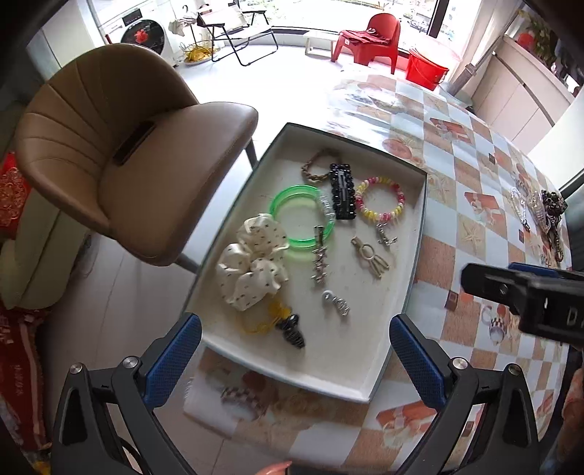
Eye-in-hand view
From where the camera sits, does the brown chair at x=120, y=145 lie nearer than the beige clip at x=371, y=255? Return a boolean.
false
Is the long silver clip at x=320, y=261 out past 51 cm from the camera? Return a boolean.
false
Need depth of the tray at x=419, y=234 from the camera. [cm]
about 23.1 cm
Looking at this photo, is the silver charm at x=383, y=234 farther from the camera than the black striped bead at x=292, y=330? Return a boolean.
true
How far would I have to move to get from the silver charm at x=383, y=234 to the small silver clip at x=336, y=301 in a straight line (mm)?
about 100 mm
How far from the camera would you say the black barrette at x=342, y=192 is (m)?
about 0.262 m
